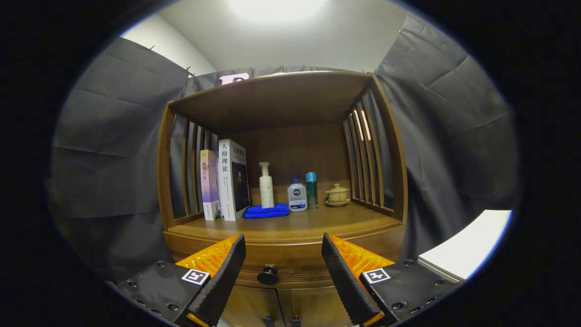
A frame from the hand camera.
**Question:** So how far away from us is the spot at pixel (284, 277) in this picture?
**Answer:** 23.4 cm, roughly.

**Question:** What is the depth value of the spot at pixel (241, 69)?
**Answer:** The spot at pixel (241, 69) sits about 123.6 cm away.

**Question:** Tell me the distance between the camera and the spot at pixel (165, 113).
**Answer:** The depth is 31.4 cm.

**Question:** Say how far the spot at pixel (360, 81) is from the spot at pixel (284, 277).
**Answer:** They're about 53.8 cm apart.

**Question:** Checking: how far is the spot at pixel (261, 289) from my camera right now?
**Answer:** Around 22.2 cm.

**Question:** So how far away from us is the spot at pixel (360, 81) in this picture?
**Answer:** About 33.1 cm.

